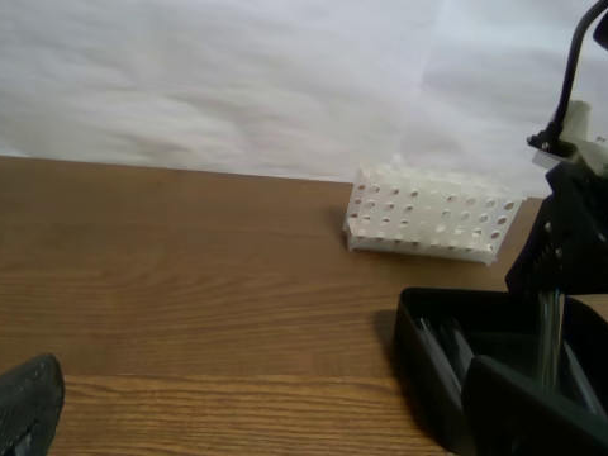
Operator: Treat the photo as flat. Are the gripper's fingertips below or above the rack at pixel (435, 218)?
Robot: Below.
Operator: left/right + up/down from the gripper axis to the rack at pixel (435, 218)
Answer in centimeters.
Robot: Right: 20cm, then down: 13cm.
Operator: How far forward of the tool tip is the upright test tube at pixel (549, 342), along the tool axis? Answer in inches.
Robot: 6in.
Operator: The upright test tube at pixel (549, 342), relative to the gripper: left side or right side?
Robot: Right.
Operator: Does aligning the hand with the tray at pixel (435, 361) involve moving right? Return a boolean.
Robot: True
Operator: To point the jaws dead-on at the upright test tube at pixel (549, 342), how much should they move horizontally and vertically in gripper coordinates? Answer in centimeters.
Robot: Right: 20cm, then down: 13cm.
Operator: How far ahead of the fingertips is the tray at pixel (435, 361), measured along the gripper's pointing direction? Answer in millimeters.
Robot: 154mm.
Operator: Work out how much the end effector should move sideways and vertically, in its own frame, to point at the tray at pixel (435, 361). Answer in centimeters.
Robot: Right: 12cm, then down: 14cm.
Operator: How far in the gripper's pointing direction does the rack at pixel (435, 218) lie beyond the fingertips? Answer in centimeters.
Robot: 37cm.
